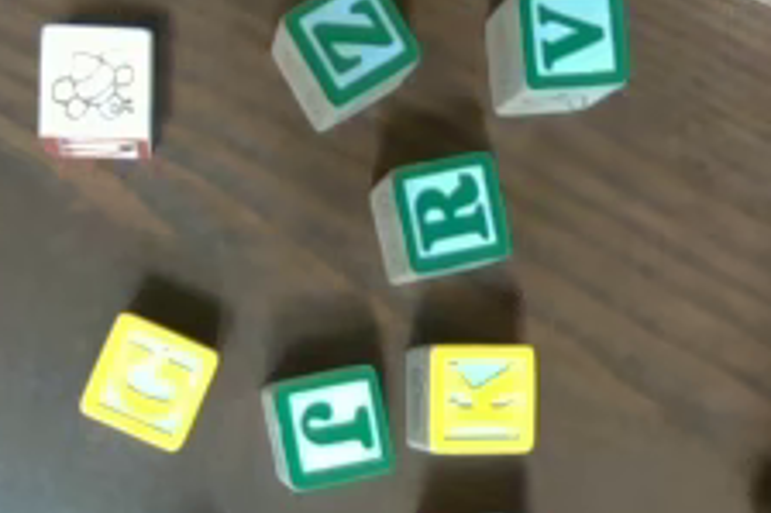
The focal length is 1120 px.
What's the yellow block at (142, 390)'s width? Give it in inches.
1.2 inches
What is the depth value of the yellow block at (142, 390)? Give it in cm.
30.6 centimetres
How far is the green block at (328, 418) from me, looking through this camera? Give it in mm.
310 millimetres
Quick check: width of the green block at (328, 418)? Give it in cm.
3.2 centimetres
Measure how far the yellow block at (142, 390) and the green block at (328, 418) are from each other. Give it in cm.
5.2 centimetres
